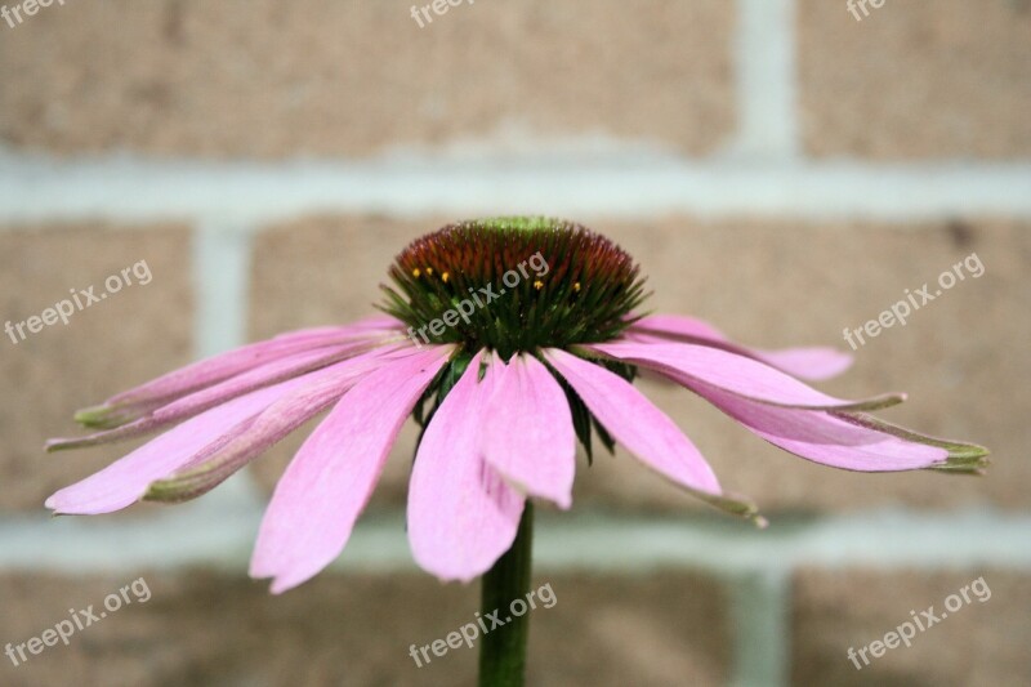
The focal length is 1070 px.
depth of point (199, 423): 11.3 cm.
depth to point (505, 272): 12.2 cm.
the flower disc florets seen at (514, 285) / the pink coneflower flower seen at (485, 405) distance: 2.1 cm.
viewer distance to the green stem seen at (500, 601): 11.5 cm.
the drooping petal seen at (224, 393) → the green stem seen at (500, 601) length: 3.7 cm.
d(point (385, 406), point (199, 423)): 2.3 cm.
the flower disc florets seen at (514, 285) observed depth: 11.9 cm.
